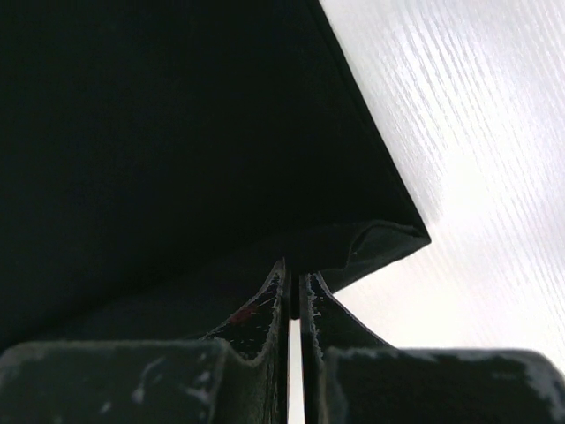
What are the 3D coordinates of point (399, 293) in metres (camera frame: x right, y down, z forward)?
(0.073, 0.050, 0.231)

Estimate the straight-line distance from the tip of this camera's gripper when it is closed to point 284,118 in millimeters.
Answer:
89

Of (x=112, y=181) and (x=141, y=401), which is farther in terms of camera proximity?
(x=112, y=181)

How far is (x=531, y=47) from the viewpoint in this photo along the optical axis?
172 mm

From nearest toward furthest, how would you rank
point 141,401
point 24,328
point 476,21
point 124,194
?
1. point 141,401
2. point 476,21
3. point 124,194
4. point 24,328

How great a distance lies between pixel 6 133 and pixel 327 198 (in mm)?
184

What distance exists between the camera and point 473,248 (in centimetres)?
21.4

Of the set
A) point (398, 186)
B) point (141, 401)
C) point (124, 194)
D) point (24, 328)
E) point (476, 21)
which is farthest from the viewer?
point (24, 328)

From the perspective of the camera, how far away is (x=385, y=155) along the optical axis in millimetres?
202

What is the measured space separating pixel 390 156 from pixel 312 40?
7.2cm

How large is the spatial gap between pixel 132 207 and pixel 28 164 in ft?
0.209

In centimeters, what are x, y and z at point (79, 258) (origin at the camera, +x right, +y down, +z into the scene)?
(-12.5, 2.9, 24.2)

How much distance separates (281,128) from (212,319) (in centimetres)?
11.5

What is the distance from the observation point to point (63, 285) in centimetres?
24.9

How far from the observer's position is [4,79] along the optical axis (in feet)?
0.704

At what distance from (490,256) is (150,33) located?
0.222 m

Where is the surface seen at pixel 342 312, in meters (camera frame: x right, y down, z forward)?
(0.015, 0.024, 0.092)

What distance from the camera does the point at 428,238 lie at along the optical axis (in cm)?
21.5

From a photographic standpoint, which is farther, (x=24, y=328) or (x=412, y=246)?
(x=24, y=328)

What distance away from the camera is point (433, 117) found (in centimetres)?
19.2

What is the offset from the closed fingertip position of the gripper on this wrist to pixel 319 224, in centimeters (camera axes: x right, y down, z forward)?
(1.5, -1.4, 7.0)

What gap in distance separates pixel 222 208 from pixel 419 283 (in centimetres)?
12.7

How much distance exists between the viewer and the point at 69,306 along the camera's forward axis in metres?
0.252

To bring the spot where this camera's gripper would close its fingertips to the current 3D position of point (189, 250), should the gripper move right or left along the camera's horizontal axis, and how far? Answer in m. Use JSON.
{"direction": "left", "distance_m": 0.061}

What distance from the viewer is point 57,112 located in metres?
0.217

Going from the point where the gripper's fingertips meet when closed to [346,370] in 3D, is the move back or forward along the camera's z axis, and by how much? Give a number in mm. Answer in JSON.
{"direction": "back", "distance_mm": 116}

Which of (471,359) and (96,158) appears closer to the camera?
(471,359)
